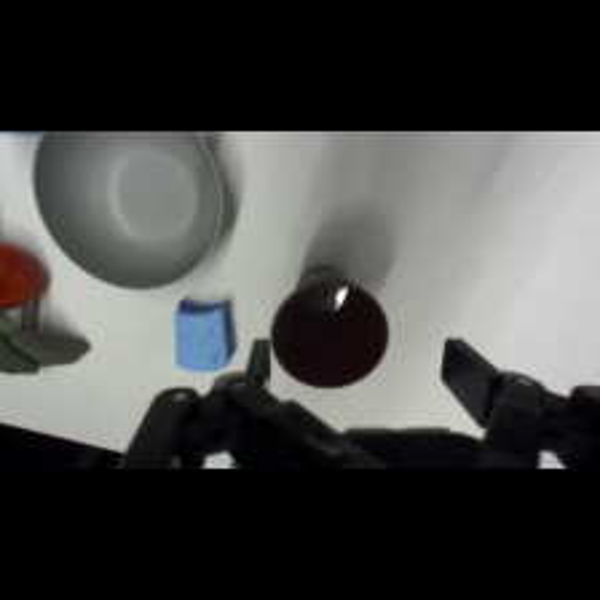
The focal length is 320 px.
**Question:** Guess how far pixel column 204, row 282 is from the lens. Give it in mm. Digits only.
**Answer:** 384

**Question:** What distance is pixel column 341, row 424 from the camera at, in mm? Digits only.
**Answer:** 441

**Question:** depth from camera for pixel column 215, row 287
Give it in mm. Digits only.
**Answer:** 385

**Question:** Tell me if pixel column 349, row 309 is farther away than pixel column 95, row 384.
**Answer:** nope

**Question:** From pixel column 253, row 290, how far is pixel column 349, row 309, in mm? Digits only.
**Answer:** 116

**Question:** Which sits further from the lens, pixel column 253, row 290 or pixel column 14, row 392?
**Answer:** pixel column 14, row 392

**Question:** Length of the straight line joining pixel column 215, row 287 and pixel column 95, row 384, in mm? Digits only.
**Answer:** 223

